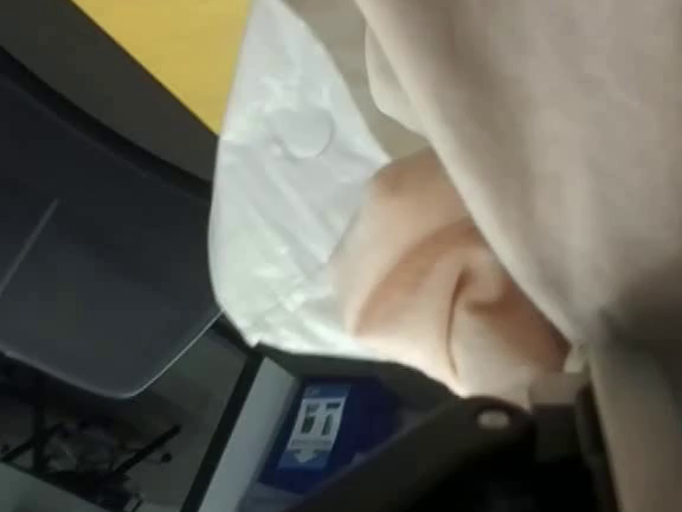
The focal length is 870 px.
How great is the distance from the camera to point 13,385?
4.158m

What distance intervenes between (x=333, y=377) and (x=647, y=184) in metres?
3.421

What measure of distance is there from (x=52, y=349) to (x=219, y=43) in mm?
446

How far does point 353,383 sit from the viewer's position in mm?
3406

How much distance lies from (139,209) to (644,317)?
95.0cm

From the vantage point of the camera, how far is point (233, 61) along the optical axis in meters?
0.755

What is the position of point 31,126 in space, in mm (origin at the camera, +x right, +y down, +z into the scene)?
(-333, -143, 1015)

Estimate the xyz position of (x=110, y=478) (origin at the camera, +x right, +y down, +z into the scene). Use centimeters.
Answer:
(-101.7, 100.2, 416.6)

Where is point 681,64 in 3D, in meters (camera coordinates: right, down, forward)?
(0.052, -0.029, 0.126)

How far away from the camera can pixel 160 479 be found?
415.6 cm

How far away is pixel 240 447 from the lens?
3405 millimetres

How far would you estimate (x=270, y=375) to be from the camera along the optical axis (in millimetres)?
3542

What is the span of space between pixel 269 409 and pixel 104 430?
1133 mm

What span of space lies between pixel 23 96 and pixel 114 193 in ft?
0.454

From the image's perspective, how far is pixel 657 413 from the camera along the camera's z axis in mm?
108

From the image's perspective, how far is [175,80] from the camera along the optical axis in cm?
80.9

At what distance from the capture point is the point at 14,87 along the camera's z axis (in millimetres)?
1007
